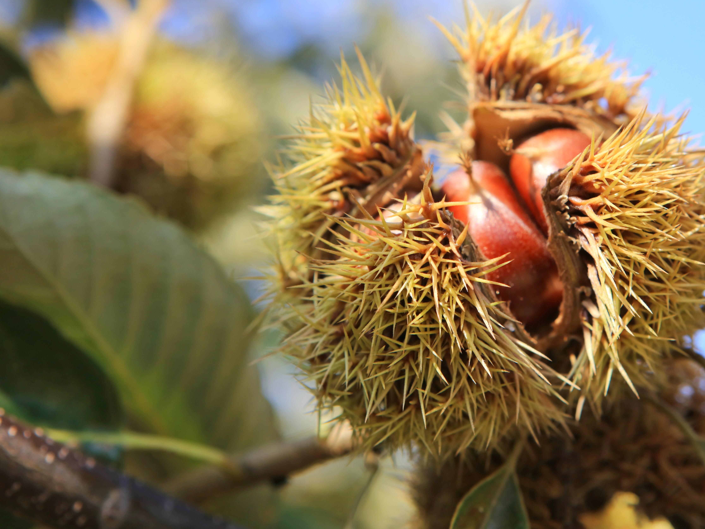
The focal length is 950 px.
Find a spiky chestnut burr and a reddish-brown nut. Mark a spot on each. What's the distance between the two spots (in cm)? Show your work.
Spiky chestnut burr: at (615, 182), depth ≈ 15.5 cm
Reddish-brown nut: at (507, 238), depth ≈ 16.3 cm
Difference across the image ≈ 1.9 cm
Depth difference = 16.3 - 15.5 = 0.8 cm
Distance = √(difference across the image² + depth difference²) = √(1.9² + 0.8²) = 2.1 cm
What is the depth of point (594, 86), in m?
0.183
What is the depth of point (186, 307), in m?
0.229
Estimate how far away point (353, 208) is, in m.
0.173
